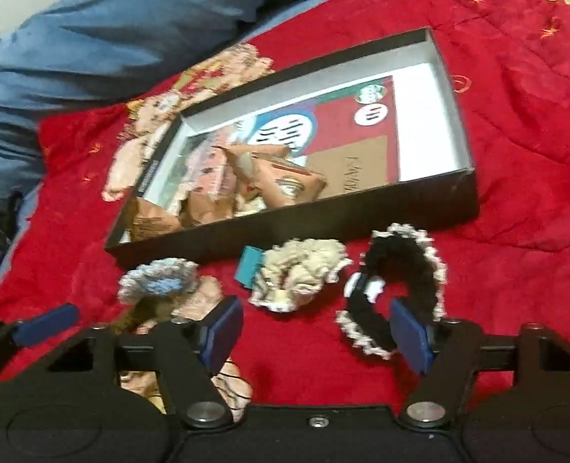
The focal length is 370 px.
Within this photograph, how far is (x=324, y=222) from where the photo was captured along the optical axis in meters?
0.236

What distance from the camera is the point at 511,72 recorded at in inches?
10.50

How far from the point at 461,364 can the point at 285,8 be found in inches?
33.09

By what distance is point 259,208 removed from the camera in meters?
0.305

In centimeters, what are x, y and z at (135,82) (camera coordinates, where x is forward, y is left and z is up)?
(68.9, 31.5, 30.3)

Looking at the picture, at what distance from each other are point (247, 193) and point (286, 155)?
0.045 metres

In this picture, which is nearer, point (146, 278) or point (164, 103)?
point (146, 278)

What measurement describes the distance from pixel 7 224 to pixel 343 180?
0.740 meters

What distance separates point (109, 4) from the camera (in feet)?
1.920

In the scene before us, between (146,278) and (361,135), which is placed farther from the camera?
(361,135)

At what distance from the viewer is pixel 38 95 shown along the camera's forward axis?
618 mm

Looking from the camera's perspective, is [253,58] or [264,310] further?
[253,58]

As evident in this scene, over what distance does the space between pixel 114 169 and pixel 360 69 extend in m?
0.381

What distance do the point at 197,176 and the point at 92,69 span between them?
0.467 meters

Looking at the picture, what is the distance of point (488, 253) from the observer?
0.622ft

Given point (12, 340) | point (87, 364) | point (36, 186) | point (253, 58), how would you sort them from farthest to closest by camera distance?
point (36, 186) → point (253, 58) → point (12, 340) → point (87, 364)

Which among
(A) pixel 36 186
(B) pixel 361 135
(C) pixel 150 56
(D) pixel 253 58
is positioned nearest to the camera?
(B) pixel 361 135

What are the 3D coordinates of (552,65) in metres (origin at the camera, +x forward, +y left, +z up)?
(0.252, -0.242, 0.151)

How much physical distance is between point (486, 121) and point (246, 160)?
0.645 ft

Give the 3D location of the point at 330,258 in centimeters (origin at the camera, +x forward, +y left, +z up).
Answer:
(21.2, -2.6, -1.5)

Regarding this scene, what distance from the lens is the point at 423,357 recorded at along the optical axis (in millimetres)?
90

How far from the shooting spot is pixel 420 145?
0.265 m

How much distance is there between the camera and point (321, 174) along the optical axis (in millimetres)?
296
